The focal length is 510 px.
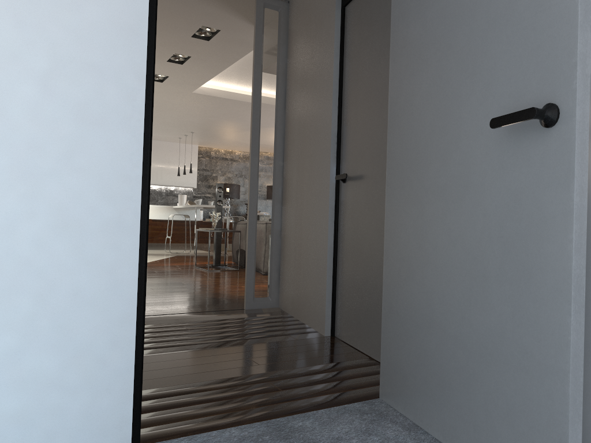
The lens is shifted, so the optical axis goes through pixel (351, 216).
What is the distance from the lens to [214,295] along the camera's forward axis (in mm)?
4693

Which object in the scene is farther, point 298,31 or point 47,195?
point 298,31

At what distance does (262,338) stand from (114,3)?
204 centimetres

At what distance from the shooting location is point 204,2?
4.22 metres

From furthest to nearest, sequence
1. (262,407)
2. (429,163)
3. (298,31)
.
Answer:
(298,31) → (262,407) → (429,163)

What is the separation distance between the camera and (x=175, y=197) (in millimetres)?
12222

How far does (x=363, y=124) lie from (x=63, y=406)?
1.97 m

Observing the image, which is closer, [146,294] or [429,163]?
[429,163]

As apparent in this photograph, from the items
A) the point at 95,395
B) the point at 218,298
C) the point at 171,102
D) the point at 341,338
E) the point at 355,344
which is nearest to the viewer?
the point at 95,395

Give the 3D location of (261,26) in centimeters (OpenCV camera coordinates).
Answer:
(-71, -151, 403)

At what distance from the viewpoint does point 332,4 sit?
10.5ft

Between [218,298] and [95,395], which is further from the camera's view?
[218,298]

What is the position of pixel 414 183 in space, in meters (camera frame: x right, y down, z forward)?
(0.23, -0.12, 1.82)

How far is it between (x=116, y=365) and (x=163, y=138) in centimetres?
1079

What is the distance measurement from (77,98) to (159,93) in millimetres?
6427

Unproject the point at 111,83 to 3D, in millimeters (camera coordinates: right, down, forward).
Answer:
(-672, -372, 1424)

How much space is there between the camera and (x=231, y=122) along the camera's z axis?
9285 mm

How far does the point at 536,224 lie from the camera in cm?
127

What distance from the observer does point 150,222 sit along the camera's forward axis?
37.0 feet

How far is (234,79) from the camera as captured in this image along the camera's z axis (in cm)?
714

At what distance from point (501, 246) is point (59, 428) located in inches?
50.6

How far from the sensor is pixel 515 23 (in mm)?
1362

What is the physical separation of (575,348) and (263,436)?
99cm
